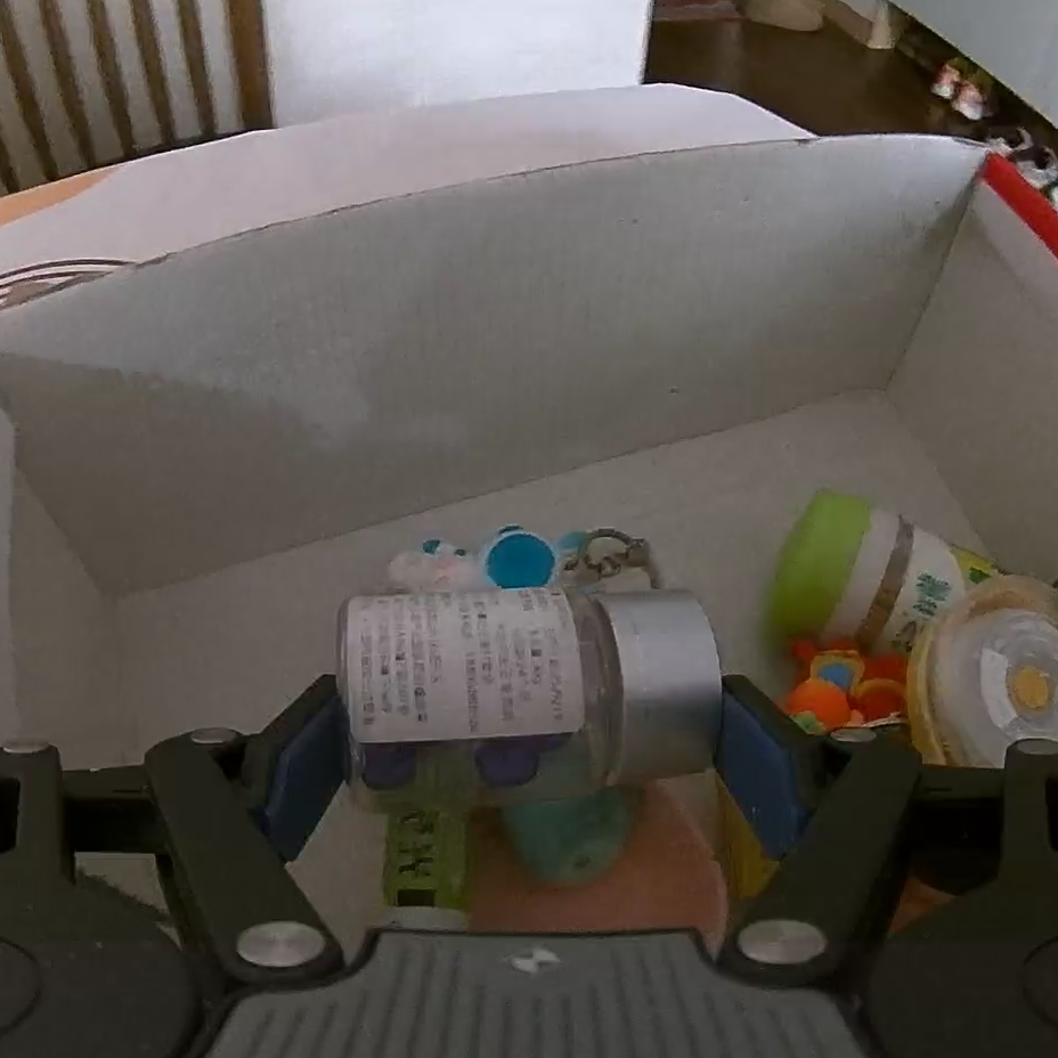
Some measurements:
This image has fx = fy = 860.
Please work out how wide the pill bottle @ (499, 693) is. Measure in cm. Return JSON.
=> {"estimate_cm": 3.6}
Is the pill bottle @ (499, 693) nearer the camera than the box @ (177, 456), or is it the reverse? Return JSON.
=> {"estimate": "pill bottle"}
